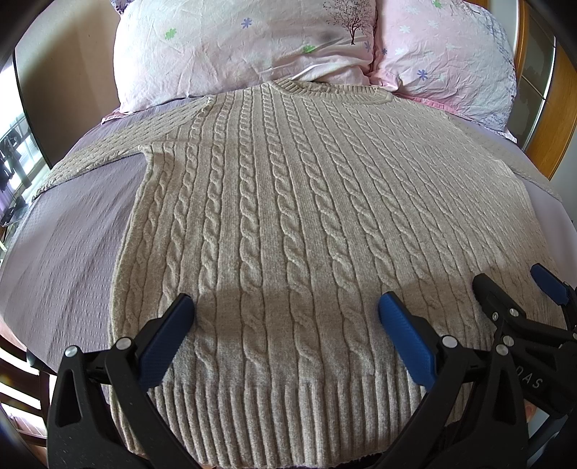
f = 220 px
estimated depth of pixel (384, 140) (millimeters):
212
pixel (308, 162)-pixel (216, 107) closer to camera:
pixel (308, 162)
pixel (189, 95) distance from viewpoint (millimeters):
311
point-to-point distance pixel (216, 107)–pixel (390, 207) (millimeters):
262
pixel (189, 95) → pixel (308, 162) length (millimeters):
300
